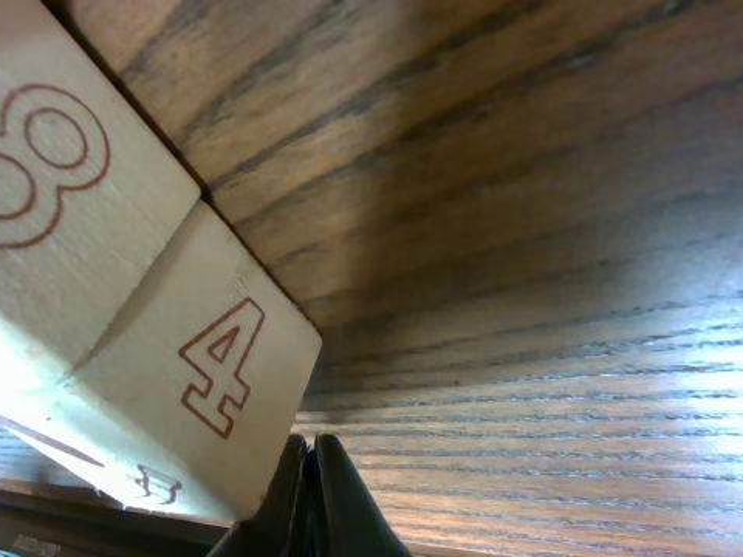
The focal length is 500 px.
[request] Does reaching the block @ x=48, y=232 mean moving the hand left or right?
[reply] left
